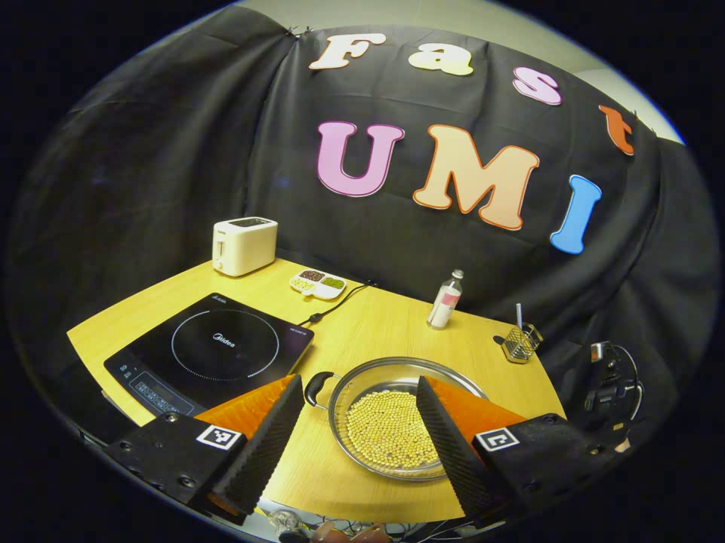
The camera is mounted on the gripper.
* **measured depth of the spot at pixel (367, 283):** 0.859 m
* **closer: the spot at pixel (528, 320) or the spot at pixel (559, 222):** the spot at pixel (559, 222)
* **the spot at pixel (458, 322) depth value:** 0.686 m
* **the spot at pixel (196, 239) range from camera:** 0.738 m
